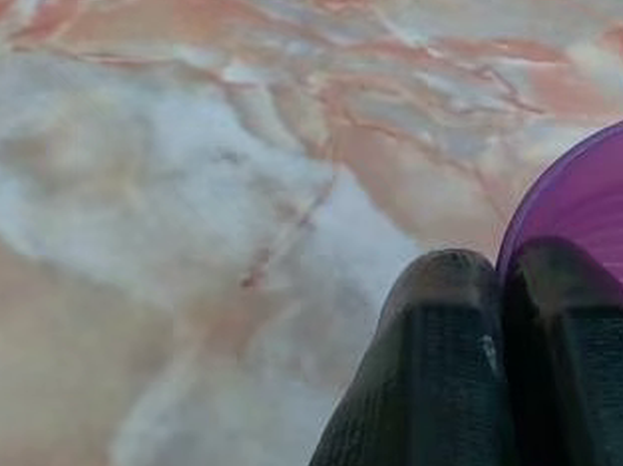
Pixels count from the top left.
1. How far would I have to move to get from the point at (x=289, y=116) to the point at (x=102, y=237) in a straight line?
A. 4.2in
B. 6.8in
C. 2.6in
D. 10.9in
C
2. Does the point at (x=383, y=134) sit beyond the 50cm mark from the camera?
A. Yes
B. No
B
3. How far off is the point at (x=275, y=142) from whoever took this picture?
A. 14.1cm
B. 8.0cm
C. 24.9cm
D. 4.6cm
C
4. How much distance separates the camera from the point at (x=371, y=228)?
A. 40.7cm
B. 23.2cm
B
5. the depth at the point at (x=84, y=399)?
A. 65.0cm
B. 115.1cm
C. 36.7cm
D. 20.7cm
D
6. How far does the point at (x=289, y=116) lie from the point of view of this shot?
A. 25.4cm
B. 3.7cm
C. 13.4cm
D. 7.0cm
A
